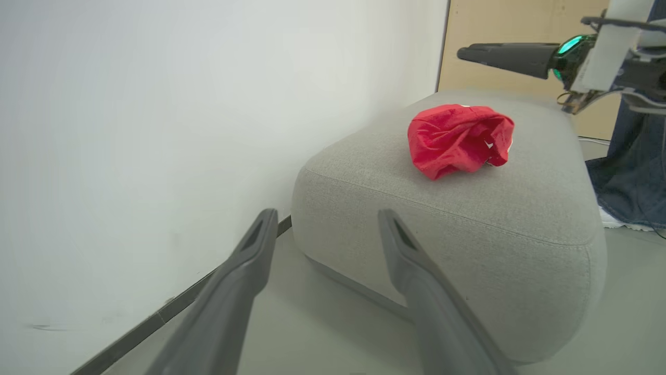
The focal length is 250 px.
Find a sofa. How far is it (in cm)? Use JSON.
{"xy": [468, 219], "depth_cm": 36.4}
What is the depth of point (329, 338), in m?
0.54
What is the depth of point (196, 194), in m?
0.58
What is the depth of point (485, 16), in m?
1.28
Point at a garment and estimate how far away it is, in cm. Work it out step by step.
Position in the image: (457, 138)
Opposite edges: (454, 104), (469, 172)
Size in pixels = √((469 - 454)² + (172 - 104)²) = 70 px
Physical size ≈ 10.8 cm
Depth = focal length · physical size / size in pixels = 250 · 10.8 / 70 = 38.6 cm
